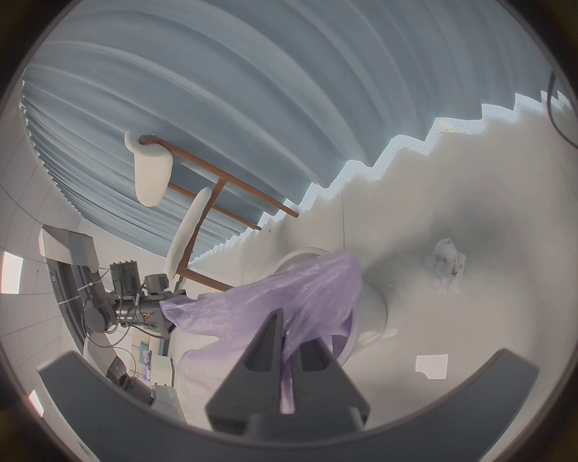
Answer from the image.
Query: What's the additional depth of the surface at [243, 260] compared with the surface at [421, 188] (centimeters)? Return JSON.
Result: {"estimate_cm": 70.7}
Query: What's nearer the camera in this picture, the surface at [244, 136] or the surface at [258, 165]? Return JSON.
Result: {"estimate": "surface at [244, 136]"}
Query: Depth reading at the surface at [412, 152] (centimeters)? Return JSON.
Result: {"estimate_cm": 39.1}
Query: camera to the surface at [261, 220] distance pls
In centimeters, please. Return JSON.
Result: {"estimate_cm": 103.1}
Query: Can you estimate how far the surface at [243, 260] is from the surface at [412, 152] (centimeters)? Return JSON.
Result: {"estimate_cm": 107.3}
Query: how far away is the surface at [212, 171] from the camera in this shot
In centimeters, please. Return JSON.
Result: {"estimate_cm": 55.0}
